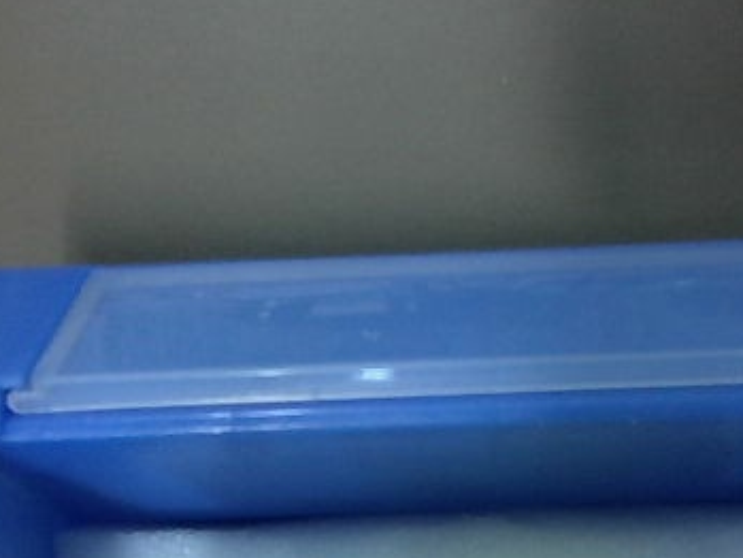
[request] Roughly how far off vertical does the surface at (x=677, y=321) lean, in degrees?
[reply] 48
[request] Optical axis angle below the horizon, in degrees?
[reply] 81
